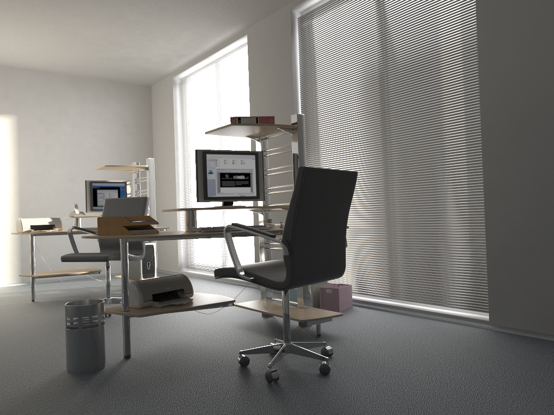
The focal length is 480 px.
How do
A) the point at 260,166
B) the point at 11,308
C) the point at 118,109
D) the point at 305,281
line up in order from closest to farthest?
the point at 305,281 < the point at 260,166 < the point at 11,308 < the point at 118,109

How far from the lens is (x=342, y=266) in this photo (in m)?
2.63

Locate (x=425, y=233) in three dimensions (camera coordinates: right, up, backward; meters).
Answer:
(1.16, -0.20, -3.74)

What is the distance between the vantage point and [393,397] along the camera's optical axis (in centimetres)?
211

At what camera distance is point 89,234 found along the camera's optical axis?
23.3 feet

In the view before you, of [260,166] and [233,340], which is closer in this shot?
[233,340]

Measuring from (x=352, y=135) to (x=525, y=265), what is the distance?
6.13 feet

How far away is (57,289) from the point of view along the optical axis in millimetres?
5954

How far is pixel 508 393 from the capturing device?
211 centimetres

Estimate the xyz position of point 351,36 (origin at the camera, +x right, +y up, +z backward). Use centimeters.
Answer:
(68, 154, -432)

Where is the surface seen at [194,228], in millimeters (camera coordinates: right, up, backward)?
(-515, -133, -2992)

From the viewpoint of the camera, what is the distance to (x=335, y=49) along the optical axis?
4.50 meters

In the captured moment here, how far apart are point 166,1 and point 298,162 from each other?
248 centimetres

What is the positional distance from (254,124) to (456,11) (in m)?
1.70

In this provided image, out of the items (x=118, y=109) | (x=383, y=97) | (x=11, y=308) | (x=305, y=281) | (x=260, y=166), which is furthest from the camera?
(x=118, y=109)

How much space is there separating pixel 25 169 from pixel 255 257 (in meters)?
3.59

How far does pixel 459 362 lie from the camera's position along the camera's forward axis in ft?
8.41

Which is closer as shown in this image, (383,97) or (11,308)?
(383,97)

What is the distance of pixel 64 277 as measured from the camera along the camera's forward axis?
6880mm

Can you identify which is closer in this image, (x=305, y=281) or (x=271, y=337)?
(x=305, y=281)

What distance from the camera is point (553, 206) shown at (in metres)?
2.93

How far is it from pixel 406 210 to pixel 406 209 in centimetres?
1

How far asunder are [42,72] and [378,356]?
248 inches
